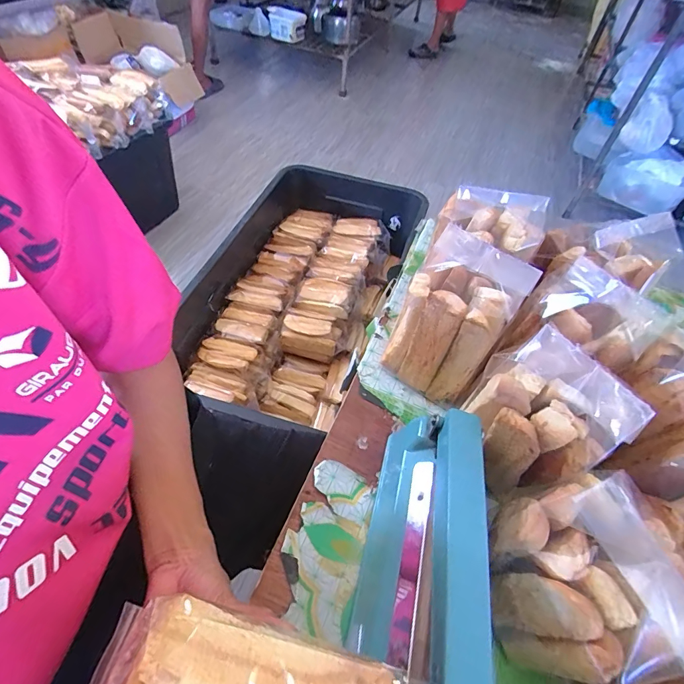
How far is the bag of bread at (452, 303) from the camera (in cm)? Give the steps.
Opposite edges: (495, 247), (407, 385)
Physical span ≈ 18.5 cm
Span in the image = √((495 − 407)² + (385 − 247)²) = 164 px
Focal length ≈ 400 px
Distance from the camera = focal length × physical span ÷ span in the image = 400 × 18.5 ÷ 164 = 45.1 cm
